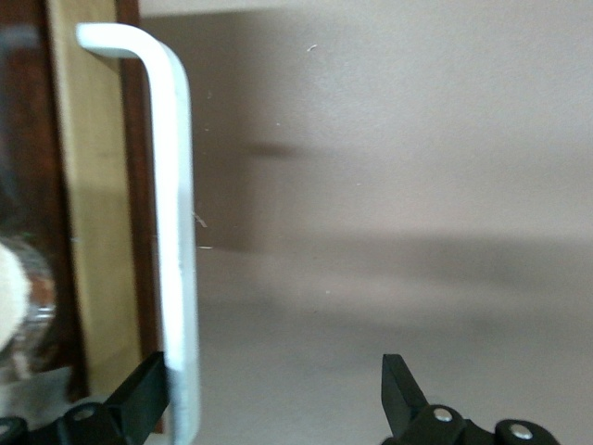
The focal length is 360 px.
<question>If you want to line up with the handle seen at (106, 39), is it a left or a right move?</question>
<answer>left</answer>
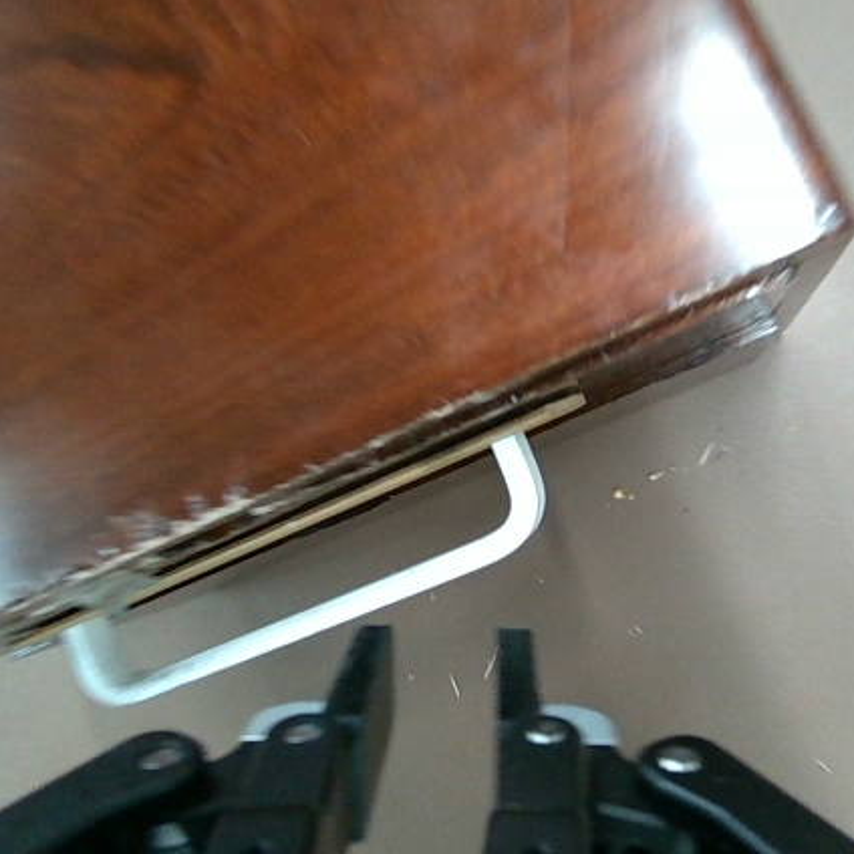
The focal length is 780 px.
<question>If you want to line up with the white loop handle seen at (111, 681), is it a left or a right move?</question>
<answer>left</answer>
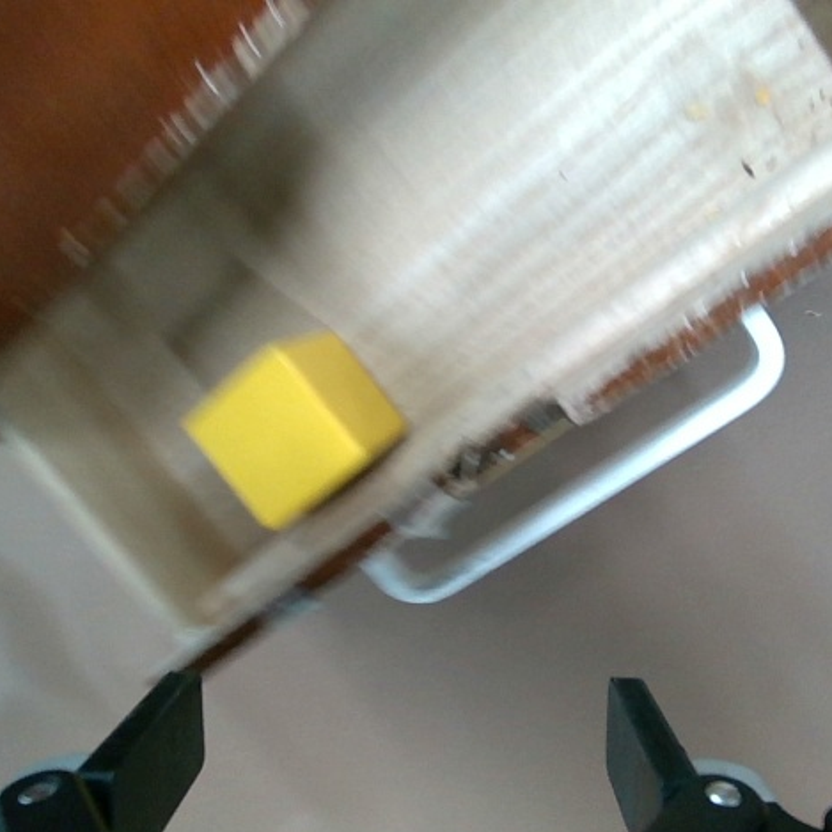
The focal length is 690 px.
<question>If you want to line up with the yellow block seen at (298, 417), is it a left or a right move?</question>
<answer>left</answer>
